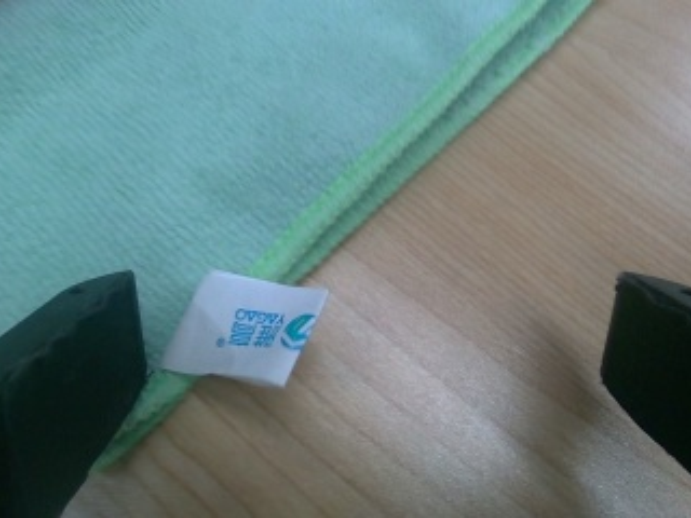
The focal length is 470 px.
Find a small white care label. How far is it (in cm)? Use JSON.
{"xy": [249, 318], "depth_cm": 9.8}
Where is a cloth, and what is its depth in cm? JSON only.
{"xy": [163, 139], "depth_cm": 12.7}
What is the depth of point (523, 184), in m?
0.122
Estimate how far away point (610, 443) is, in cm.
9.7
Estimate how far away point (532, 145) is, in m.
0.127
